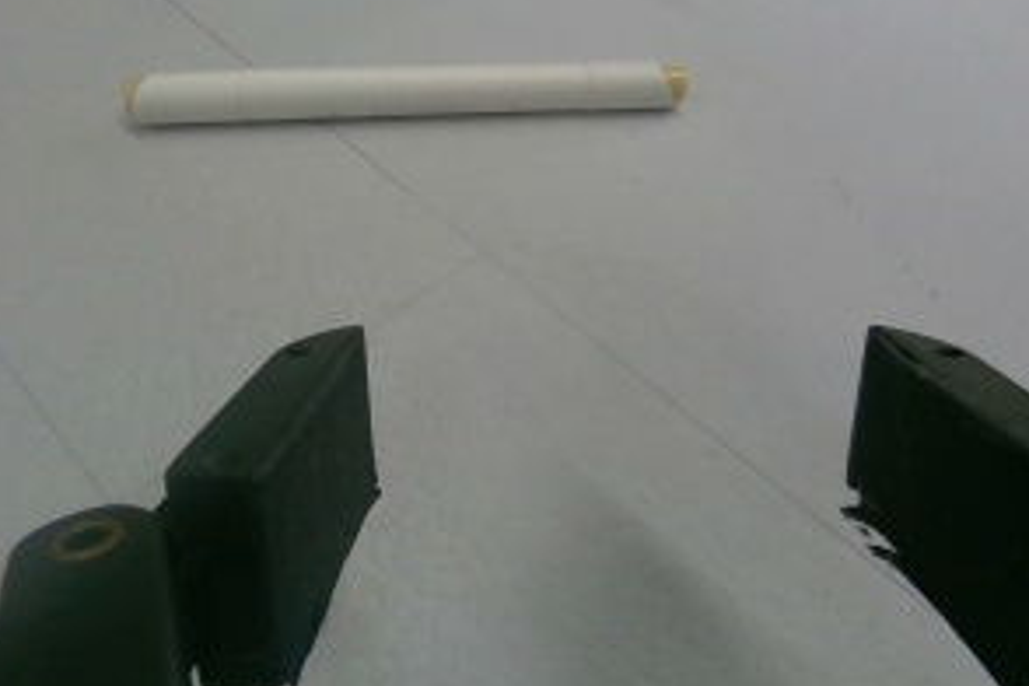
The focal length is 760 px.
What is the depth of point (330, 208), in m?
0.19
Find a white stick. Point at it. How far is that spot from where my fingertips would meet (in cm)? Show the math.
Where the fingertips would meet: at (604, 379), depth: about 11.2 cm
White stick: at (400, 89), depth: about 20.1 cm
Ahead = object depth - fingertip depth = 20.1 - 11.2 = 8.9 cm
Right of the fingertips: about -4.7 cm
Down from the fingertips: about -7.2 cm
Straight-line distance = sqrt(ahead^2 + right^2 + down^2) = sqrt(8.9^2 + (-4.7)^2 + (-7.2)^2) = 12.4 cm
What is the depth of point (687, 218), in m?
0.19
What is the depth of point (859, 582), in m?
0.14
